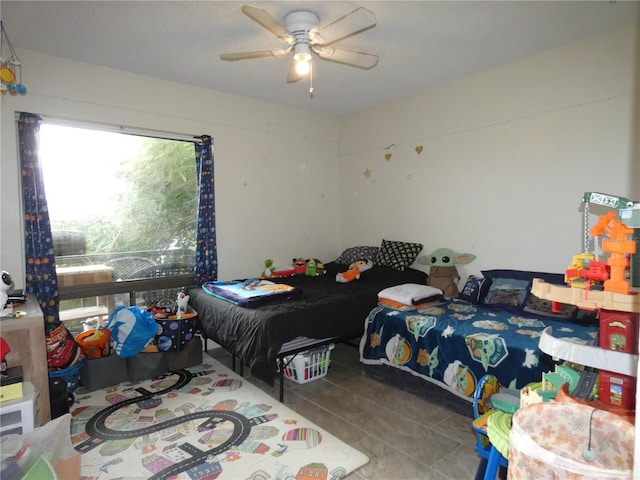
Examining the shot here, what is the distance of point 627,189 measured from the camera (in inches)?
105

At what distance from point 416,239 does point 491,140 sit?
1195 millimetres

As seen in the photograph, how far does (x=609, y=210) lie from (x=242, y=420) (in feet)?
9.67

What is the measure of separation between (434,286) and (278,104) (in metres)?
2.55

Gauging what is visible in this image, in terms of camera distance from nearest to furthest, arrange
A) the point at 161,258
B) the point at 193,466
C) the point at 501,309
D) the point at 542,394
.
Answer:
1. the point at 542,394
2. the point at 193,466
3. the point at 501,309
4. the point at 161,258

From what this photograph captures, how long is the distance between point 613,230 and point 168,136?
3459mm

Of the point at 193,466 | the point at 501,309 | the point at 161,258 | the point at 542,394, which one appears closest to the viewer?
the point at 542,394

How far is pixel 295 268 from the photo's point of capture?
13.8 feet

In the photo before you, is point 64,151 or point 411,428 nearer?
point 411,428

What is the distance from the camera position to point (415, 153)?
13.2 feet

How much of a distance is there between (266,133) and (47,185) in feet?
6.85

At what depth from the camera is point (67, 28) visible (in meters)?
2.52

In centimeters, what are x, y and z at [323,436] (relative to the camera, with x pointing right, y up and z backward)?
(2, -116, -228)

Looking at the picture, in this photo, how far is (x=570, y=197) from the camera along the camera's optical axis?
9.73ft

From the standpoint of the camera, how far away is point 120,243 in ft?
11.3

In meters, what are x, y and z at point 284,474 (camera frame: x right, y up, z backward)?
(-0.18, -1.18, -1.95)

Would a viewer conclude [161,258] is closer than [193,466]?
No

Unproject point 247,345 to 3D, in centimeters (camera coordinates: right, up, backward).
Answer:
(-50, -73, -267)

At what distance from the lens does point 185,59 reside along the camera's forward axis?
120 inches

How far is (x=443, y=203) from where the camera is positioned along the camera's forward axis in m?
3.81

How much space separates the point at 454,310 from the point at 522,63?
6.85 ft

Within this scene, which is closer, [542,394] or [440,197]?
[542,394]

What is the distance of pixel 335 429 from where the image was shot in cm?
237
